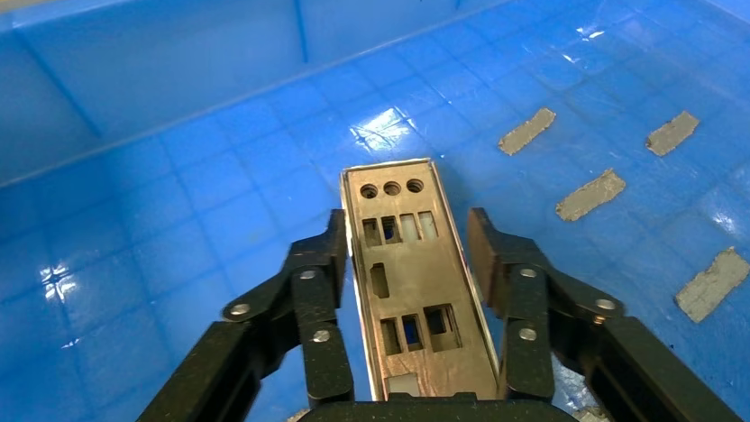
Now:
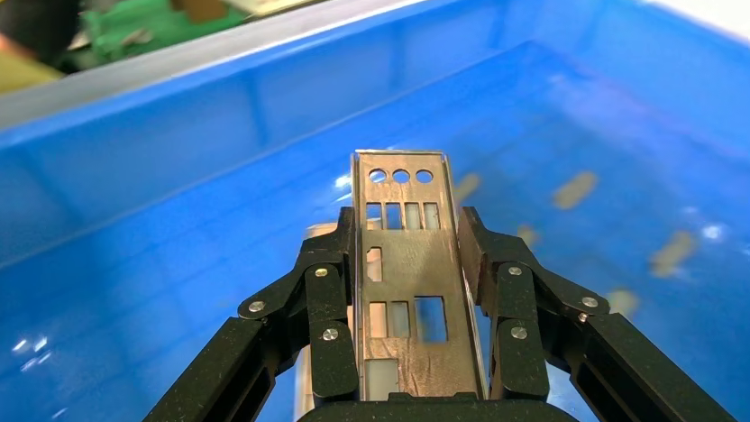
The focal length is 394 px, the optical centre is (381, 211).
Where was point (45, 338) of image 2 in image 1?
[61, 263]
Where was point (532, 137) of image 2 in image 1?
[617, 71]
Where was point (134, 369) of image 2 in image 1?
[154, 303]
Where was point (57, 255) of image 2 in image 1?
[73, 174]
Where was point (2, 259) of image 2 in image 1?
[14, 173]
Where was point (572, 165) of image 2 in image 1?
[667, 105]
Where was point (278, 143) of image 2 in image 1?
[320, 64]
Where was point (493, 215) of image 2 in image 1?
[570, 158]
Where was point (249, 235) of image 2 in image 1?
[284, 164]
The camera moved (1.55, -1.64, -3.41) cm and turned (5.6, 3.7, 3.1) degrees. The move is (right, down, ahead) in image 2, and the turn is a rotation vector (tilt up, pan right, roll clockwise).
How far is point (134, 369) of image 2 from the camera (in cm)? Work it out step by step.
Same point in image 1: (154, 303)
Lens distortion: small
Corrected for the turn = (154, 303) rotated by (-5.6, -3.7, -3.1) degrees = (118, 363)
Parallax in x = 118 − 134 = -16 px
Pixels from centre = 118 − 381 = -263 px
Depth = (focal length × move right − pixels from centre × move ahead) / parallax = (394 × 1.55 − (-263) × (-3.41)) / (-16) = (610.7 − 896.83) / (-16) = -286.13 / (-16) = 17.9 cm
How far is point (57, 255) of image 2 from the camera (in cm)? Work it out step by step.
Same point in image 1: (73, 174)
Lens distortion: small
Corrected for the turn = (73, 174) rotated by (-5.6, -3.7, -3.1) degrees = (30, 230)
Parallax in x = 30 − 57 = -27 px
Pixels from centre = 30 − 381 = -351 px
Depth = (focal length × move right − pixels from centre × move ahead) / parallax = (394 × 1.55 − (-351) × (-3.41)) / (-27) = (610.7 − 1196.91) / (-27) = -586.21 / (-27) = 21.7 cm
